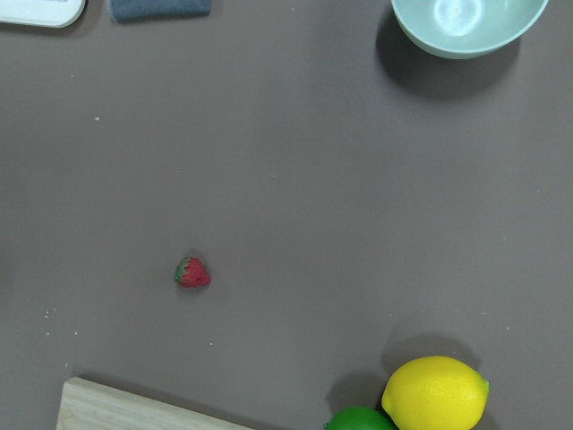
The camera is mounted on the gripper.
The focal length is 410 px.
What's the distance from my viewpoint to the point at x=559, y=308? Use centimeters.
38

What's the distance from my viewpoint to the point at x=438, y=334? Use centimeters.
40

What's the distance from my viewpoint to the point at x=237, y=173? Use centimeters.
45

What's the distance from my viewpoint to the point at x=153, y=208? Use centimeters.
46

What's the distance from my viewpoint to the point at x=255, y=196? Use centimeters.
44

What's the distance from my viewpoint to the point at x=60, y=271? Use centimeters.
48

